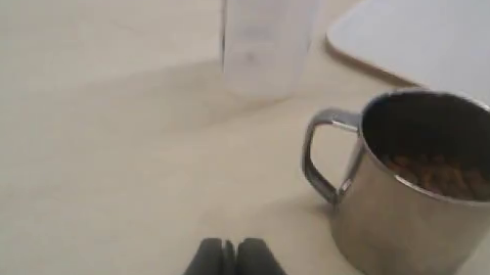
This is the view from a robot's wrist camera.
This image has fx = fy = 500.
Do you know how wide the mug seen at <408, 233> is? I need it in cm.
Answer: 9.6 cm.
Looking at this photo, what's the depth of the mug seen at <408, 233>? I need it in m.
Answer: 0.244 m.
